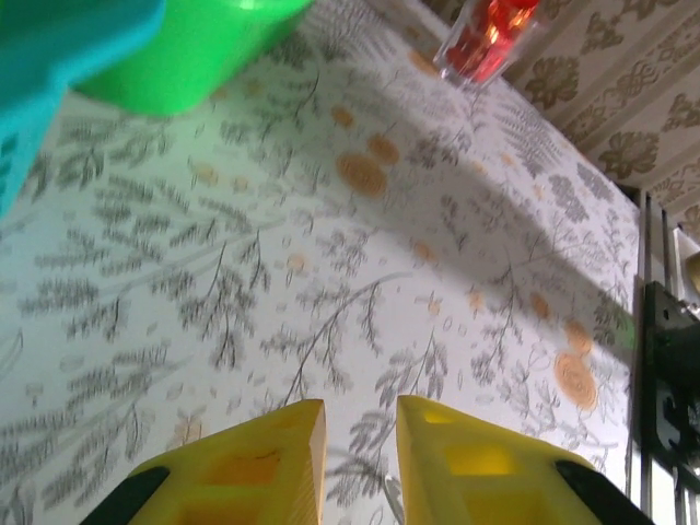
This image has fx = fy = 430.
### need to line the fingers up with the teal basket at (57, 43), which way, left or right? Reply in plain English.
Pretty sure it's left.

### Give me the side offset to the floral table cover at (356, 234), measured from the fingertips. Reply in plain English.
1 mm left.

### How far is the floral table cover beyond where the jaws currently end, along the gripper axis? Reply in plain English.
Estimated 170 mm.

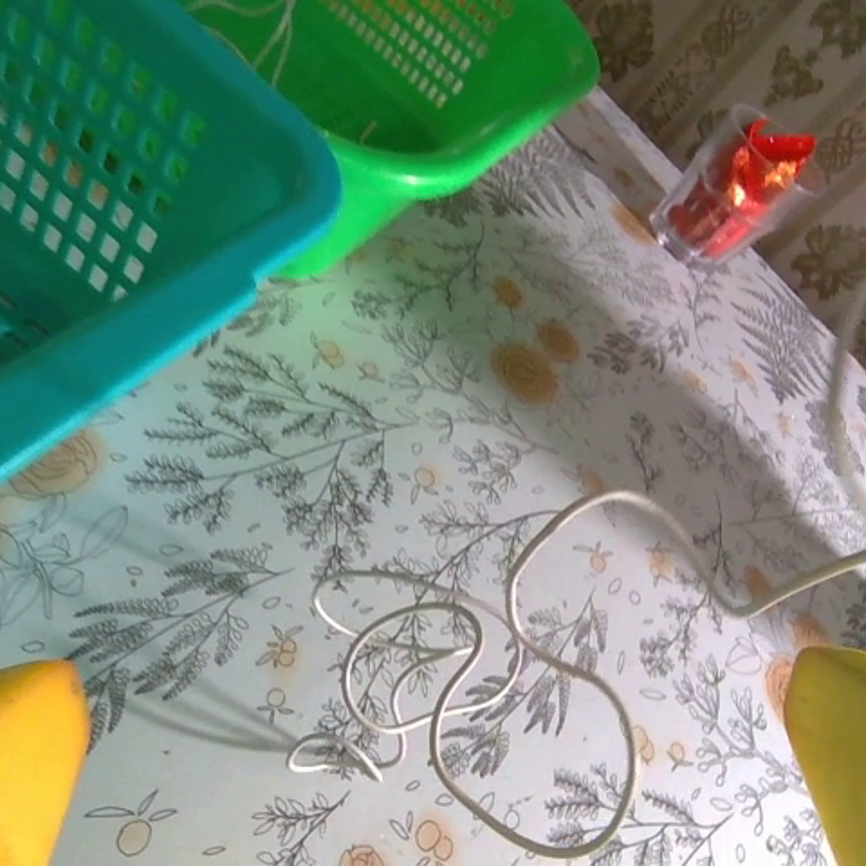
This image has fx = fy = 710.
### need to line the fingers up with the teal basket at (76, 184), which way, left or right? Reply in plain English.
Pretty sure it's left.

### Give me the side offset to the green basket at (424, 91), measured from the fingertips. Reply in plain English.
1 mm left.

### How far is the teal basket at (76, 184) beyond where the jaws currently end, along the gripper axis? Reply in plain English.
Estimated 173 mm.

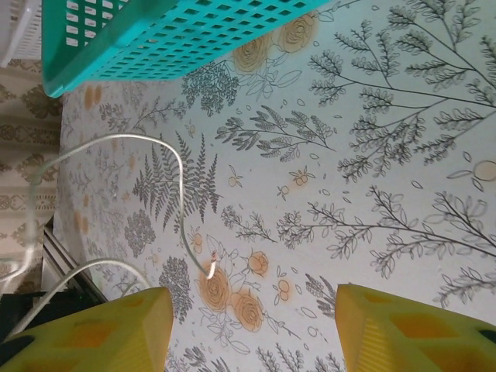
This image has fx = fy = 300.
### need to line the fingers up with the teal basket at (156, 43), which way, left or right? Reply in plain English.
Pretty sure it's left.

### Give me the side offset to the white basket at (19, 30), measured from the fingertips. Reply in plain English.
255 mm left.

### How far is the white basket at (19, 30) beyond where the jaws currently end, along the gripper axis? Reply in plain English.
Estimated 308 mm.

